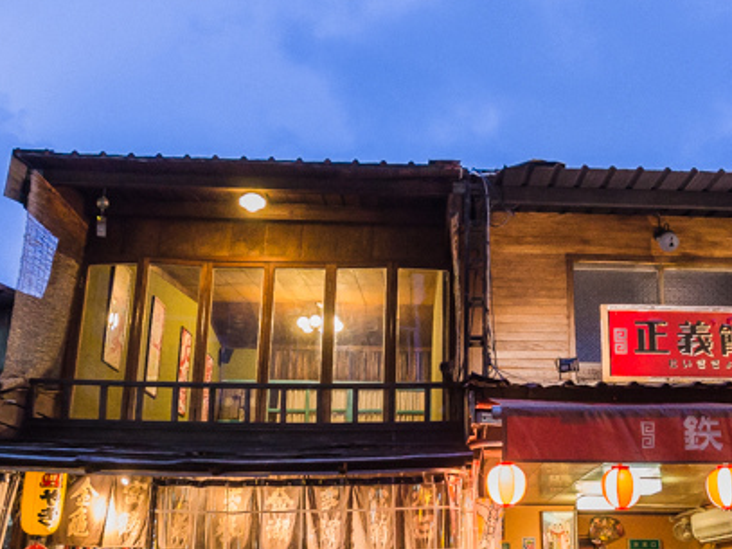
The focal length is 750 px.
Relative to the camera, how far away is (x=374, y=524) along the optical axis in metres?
7.40

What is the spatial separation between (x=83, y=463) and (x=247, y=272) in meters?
3.75

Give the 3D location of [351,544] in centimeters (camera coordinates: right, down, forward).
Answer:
(-13, 273, 736)

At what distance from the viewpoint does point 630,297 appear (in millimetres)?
9798

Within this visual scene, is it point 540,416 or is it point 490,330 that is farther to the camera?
point 490,330

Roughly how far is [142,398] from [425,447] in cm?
368

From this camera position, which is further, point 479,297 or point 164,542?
point 479,297

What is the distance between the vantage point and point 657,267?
32.3 feet

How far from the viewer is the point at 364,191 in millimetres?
9523

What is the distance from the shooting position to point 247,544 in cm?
754

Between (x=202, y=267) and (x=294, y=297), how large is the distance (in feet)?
4.14

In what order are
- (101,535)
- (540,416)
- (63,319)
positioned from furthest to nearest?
1. (63,319)
2. (101,535)
3. (540,416)

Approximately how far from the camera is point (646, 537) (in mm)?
14137

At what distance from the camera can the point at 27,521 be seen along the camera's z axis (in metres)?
7.93

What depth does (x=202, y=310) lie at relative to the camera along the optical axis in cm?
1007

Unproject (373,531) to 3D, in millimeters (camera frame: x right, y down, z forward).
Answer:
(83, 2617, 7381)

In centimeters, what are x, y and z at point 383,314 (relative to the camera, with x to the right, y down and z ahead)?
(27, 55, 986)

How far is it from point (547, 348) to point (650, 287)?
172cm

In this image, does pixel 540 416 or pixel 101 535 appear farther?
pixel 101 535

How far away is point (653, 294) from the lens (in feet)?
32.0

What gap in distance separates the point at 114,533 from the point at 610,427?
542 centimetres

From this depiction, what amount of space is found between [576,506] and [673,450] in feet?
22.1

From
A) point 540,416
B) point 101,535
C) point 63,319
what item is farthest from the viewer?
point 63,319
